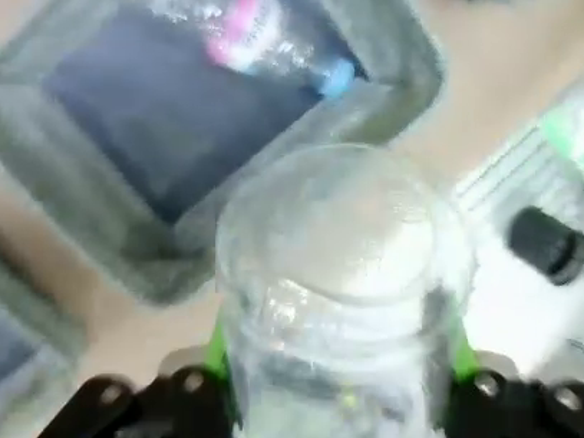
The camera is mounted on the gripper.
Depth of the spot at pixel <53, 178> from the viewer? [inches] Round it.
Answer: about 14 inches
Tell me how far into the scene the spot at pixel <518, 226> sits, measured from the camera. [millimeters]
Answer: about 688 millimeters
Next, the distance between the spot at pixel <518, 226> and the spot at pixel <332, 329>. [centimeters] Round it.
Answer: about 67 centimeters
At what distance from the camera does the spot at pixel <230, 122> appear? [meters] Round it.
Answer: about 0.40 meters
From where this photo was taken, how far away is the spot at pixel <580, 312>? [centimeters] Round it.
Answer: about 82 centimeters
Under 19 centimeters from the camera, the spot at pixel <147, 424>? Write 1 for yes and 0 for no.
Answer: 1
